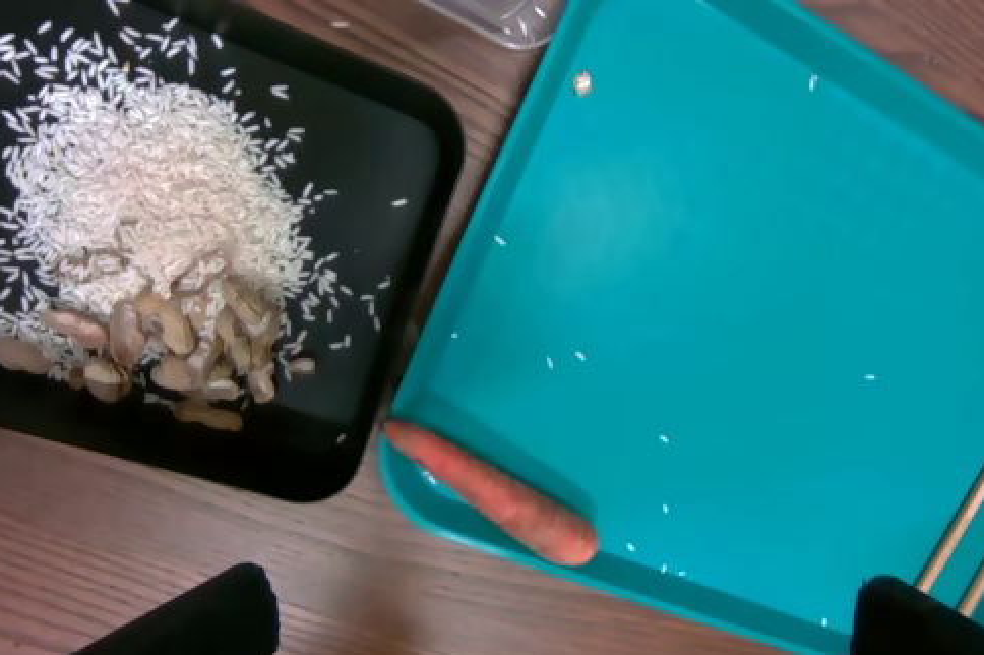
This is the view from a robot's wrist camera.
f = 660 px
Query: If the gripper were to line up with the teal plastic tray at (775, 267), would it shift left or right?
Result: Right.
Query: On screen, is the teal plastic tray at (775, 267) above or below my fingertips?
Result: Above.
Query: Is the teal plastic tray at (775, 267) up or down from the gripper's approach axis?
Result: Down.
